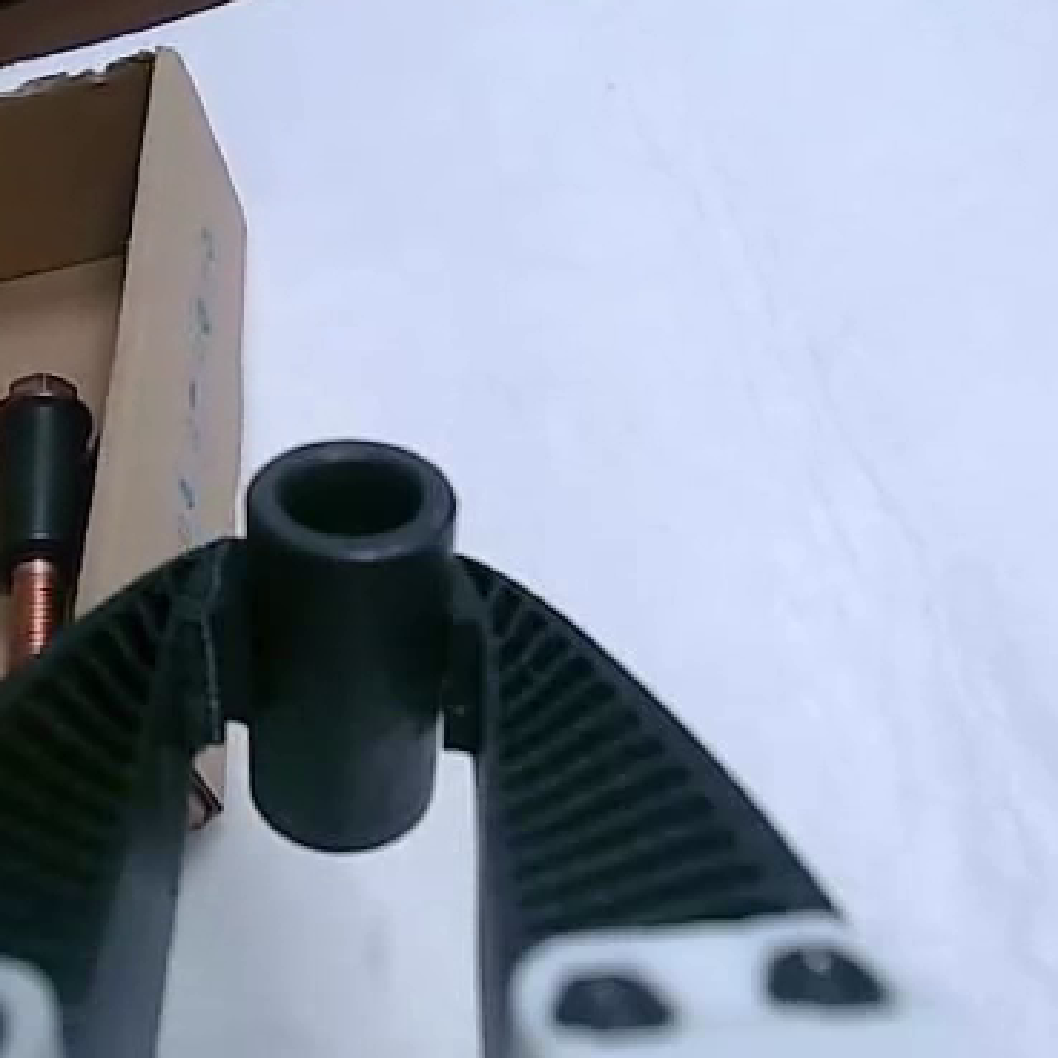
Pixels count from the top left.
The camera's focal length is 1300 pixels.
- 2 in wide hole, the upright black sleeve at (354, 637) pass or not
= yes
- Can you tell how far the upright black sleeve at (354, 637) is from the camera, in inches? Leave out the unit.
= 4.7
